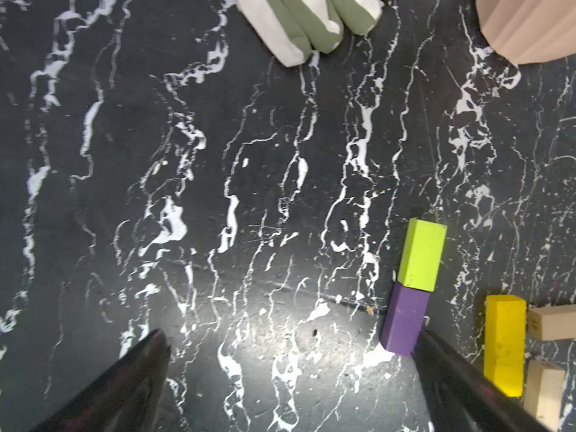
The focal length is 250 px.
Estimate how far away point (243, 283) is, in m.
0.244
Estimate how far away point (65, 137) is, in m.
0.230
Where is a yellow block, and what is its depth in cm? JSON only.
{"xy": [505, 328], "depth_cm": 24.5}
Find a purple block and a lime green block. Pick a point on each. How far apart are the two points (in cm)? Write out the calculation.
Purple block: pixel (407, 302), depth ≈ 23.8 cm
Lime green block: pixel (417, 270), depth ≈ 23.7 cm
Difference across the image ≈ 3.0 cm
Depth difference = 23.8 - 23.7 = 0.1 cm
Total distance = √(difference across the image² + depth difference²) = √(3.0² + 0.1²) = 3.0 cm
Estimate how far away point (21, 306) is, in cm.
23.3
